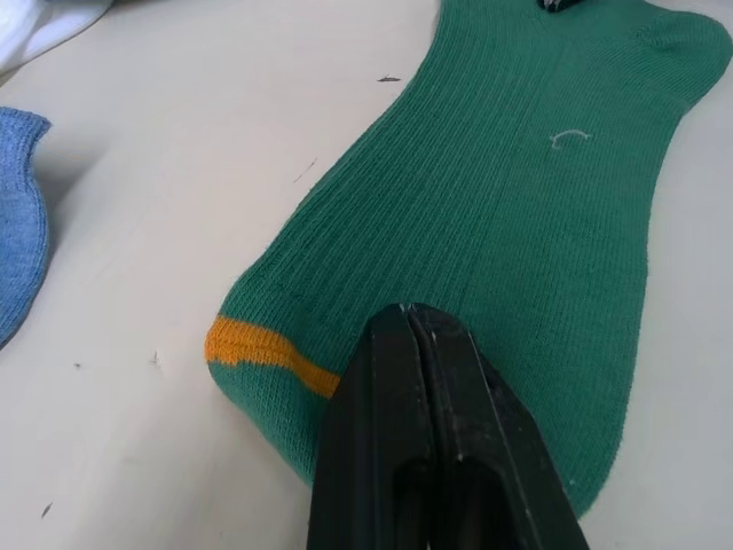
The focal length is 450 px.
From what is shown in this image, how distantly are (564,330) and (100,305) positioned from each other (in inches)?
4.14

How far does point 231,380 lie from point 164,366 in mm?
24

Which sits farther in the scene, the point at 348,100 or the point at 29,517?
the point at 348,100

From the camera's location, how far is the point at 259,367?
82 mm

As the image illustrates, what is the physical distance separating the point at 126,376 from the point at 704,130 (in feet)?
0.556

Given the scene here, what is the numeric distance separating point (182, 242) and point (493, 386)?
8.2 centimetres

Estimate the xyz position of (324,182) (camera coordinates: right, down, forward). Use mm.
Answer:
(-10, -23, 111)

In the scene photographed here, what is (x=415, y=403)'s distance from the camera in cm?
6.2

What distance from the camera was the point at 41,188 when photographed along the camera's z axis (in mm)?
124

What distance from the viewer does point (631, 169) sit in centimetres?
12.3

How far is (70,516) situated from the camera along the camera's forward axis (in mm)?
84

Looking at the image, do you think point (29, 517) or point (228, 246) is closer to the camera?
point (29, 517)

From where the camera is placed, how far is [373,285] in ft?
0.330

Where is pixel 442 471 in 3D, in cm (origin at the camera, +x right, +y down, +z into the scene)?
(1.0, 2.5, 5.7)

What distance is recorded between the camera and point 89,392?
9.6cm

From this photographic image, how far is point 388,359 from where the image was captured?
2.79 inches

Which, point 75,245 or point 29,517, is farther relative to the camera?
point 75,245
